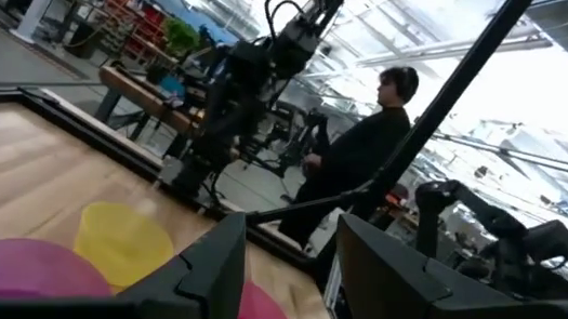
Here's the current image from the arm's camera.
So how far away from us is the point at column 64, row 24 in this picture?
4.52 m.
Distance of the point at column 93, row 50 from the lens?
4.59 m.
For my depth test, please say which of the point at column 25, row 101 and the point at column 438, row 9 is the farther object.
The point at column 438, row 9.
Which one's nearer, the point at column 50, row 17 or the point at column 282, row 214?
The point at column 282, row 214.
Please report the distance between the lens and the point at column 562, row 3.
2.56 m.
